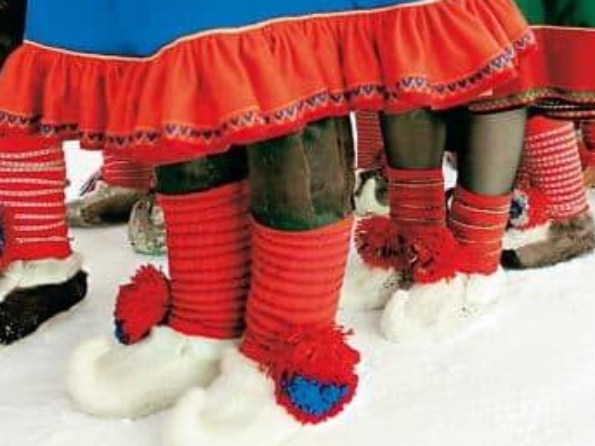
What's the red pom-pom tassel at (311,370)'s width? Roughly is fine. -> ~115 mm
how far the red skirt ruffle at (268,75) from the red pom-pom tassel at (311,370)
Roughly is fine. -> ~351 mm
